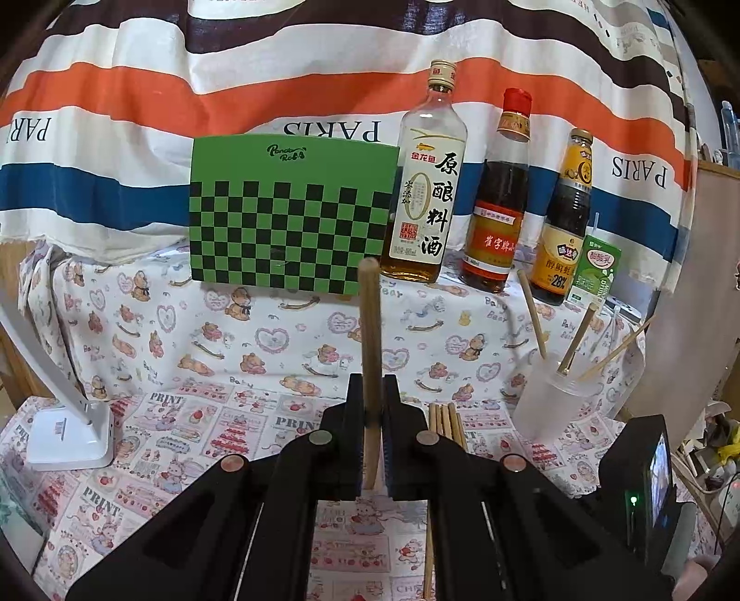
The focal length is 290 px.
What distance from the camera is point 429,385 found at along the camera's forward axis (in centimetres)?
33.3

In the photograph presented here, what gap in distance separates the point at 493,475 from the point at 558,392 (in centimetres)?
25.3

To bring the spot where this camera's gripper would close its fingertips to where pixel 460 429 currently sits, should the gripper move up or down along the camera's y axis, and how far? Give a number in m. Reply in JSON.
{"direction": "down", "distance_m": 0.106}

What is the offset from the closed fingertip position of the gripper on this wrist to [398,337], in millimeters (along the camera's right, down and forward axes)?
(32, -5, 166)

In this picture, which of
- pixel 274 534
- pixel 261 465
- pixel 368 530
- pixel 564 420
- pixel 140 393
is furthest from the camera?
pixel 140 393

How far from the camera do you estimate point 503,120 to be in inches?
9.72

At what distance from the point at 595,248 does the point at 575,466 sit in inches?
11.81

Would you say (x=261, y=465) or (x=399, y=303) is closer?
(x=261, y=465)

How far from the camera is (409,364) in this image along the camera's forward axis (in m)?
0.315

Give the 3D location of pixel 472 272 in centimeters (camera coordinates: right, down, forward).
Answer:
(12.3, -4.2, 31.9)

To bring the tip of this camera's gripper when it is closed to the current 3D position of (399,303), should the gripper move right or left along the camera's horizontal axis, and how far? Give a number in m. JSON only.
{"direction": "right", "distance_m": 0.031}

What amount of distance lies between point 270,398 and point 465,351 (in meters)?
0.232

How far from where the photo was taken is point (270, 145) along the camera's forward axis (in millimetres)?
183

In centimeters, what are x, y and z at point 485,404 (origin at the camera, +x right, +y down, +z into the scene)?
(15.8, 12.9, 34.5)

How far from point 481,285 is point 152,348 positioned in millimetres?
402

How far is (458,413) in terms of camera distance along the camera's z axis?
0.328m

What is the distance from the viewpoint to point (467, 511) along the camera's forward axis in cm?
4.8

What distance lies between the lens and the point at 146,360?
0.273 metres

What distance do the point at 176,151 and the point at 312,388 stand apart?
313 mm

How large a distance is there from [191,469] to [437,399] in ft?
0.967

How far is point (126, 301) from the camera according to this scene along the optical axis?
24.5 cm

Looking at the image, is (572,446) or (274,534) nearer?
(274,534)

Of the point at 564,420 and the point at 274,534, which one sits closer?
the point at 274,534

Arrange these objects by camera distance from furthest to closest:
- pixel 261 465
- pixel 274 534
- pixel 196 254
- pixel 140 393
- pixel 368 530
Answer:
pixel 140 393
pixel 196 254
pixel 368 530
pixel 261 465
pixel 274 534

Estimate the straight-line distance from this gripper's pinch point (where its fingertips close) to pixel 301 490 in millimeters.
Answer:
77

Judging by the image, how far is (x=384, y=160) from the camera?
0.646 feet

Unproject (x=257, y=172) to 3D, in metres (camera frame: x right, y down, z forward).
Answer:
(-0.086, -0.107, 0.191)
